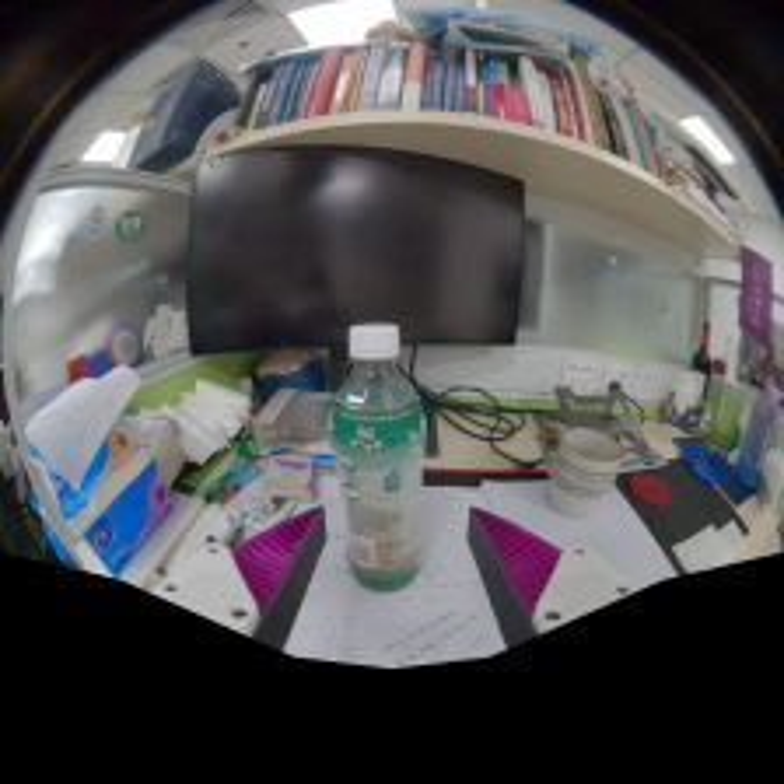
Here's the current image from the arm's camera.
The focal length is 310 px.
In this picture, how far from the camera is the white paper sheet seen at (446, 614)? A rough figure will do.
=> Depth: 20cm.
